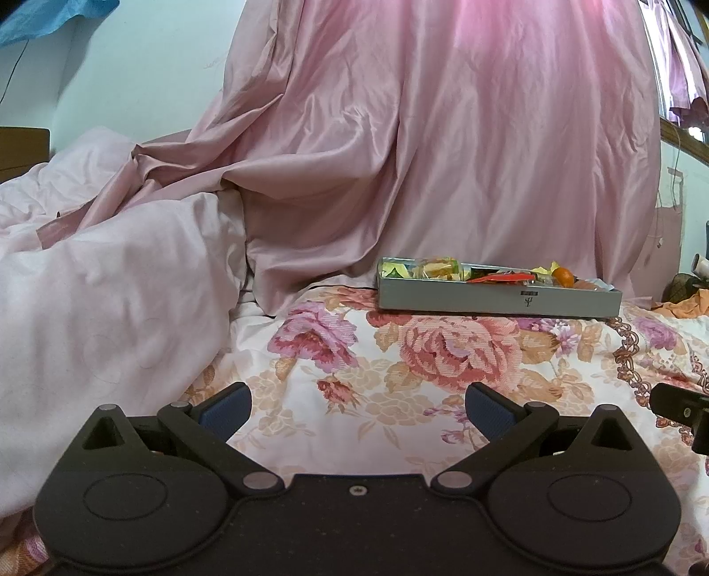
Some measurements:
The depth gap between the pale pink duvet seen at (102, 301) and the farther shallow grey box seen at (496, 298) is 186 mm.
From the camera's viewpoint, the farther of the spot at pixel (336, 118) and the spot at pixel (112, 328) is the spot at pixel (336, 118).
The picture puts the spot at pixel (510, 73) at a depth of 514 mm.
The distance from the shallow grey box seen at (496, 298) to the pale pink duvet seen at (102, 301) is 385 mm.
The distance from the spot at pixel (532, 256) to the spot at pixel (335, 130) is 468 mm.
distance from the spot at pixel (112, 328) to the spot at pixel (510, 302) is roughly 394 mm
